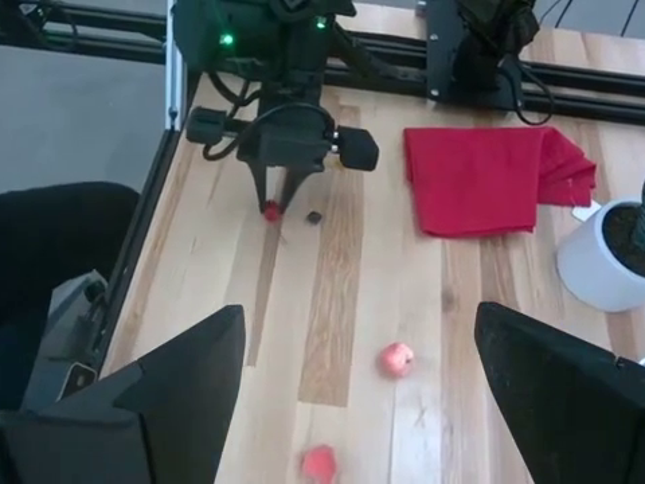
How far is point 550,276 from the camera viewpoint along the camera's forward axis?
0.477m

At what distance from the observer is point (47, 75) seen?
5.582 feet

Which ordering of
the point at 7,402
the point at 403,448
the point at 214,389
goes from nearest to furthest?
1. the point at 214,389
2. the point at 403,448
3. the point at 7,402

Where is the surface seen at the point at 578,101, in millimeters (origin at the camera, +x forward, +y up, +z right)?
(585, 189, 344)

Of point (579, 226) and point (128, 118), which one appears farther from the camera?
point (128, 118)

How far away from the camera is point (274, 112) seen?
38.1 centimetres

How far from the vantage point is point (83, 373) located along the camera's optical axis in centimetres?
36.7

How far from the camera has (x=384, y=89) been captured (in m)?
0.584

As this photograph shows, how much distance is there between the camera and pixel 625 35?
6.740ft

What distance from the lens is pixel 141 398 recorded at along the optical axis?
61 millimetres

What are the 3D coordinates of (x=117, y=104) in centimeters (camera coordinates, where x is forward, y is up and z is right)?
(165.5, 52.6, -78.4)

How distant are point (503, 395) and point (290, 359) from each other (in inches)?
13.50

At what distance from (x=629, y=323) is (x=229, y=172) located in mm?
469

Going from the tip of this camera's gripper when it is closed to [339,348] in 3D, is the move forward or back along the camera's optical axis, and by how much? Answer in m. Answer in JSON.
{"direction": "forward", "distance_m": 0.319}

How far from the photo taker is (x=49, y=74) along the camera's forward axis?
1706mm

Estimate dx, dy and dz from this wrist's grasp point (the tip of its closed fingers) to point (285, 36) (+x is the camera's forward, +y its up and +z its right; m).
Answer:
(0.247, 0.187, -0.040)

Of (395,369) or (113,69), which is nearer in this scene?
(395,369)

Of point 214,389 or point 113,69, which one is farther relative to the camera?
point 113,69

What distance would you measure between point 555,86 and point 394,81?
0.232 m

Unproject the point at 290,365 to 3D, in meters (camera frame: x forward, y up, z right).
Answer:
(0.418, -0.118, -0.031)

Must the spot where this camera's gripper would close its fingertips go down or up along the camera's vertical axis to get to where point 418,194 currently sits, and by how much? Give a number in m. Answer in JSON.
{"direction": "up", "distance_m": 0.074}

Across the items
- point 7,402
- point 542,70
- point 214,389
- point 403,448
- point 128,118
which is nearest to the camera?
point 214,389

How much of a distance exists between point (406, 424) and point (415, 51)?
0.480m

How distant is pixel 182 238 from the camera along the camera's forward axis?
47.2 cm

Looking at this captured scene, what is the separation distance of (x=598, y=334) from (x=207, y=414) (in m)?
0.485

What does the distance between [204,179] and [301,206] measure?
4.66 inches

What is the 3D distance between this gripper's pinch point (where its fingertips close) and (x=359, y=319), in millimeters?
340
